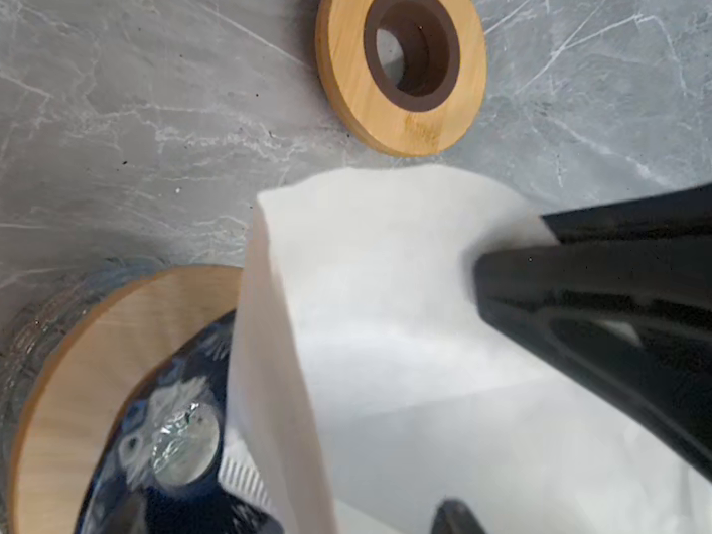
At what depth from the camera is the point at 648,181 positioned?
476 mm

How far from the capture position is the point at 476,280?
13.5 centimetres

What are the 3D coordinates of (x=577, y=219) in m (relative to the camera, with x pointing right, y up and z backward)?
(0.039, 0.009, -0.125)

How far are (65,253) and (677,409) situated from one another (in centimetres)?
22.2

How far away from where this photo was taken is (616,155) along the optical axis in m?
0.46

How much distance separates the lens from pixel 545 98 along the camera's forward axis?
0.42 meters

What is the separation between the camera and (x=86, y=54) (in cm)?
26.5

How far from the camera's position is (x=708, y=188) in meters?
0.12

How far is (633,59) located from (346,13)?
0.828 feet

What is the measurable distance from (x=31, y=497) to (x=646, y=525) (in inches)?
5.26

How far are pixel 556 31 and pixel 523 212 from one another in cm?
33.5

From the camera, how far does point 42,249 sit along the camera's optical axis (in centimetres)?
26.1

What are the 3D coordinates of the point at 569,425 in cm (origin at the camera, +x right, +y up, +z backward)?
(4.2, -2.8, -14.7)

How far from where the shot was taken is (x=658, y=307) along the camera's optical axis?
0.376ft

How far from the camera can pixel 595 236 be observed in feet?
0.40

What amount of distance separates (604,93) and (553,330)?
0.36 metres

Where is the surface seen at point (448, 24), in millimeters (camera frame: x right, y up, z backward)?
(47, 118, -340)
